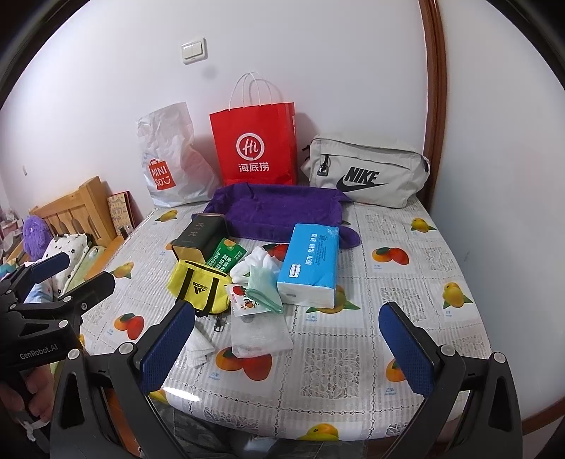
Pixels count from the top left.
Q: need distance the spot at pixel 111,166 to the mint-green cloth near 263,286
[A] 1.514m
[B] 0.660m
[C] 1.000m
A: C
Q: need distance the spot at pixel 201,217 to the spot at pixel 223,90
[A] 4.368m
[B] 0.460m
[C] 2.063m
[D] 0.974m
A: B
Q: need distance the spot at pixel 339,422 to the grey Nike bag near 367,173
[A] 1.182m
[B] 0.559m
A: B
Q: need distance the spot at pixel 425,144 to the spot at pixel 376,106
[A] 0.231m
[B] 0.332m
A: A
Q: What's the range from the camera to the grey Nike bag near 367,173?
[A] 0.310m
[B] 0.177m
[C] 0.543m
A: C
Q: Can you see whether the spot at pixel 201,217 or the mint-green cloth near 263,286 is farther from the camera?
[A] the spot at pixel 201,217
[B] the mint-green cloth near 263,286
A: A
